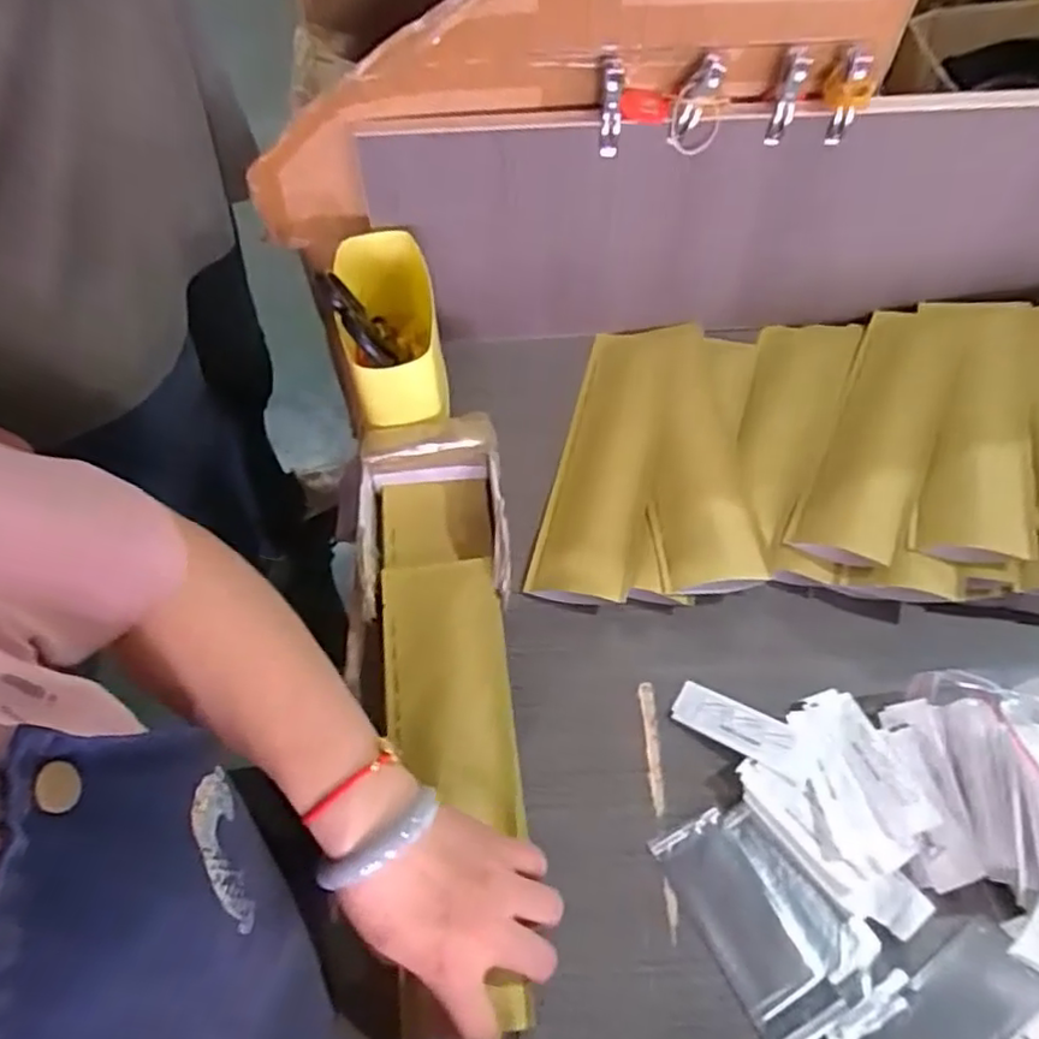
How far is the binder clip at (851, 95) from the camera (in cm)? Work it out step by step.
Endpoints: (842, 48), (837, 144)
Physical size ≈ 6.8 cm
Size in pixels = √((842 − 837)² + (144 − 48)²) = 96 px
Focal length ≈ 730 px
Distance from the camera = focal length × physical size / size in pixels = 730 × 6.8 / 96 = 51.7 cm
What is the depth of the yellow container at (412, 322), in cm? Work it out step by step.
Endpoints: (373, 231), (405, 426)
Physical size ≈ 15.7 cm
Size in pixels = √((405 − 373)² + (426 − 231)²) = 198 px
Distance from the camera = focal length × physical size / size in pixels = 730 × 15.7 / 198 = 57.9 cm
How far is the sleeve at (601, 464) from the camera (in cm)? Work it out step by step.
Endpoints: (647, 331), (573, 604)
Physical size ≈ 23.2 cm
Size in pixels = √((647 − 573)² + (604 − 331)²) = 283 px
Distance from the camera = focal length × physical size / size in pixels = 730 × 23.2 / 283 = 59.8 cm
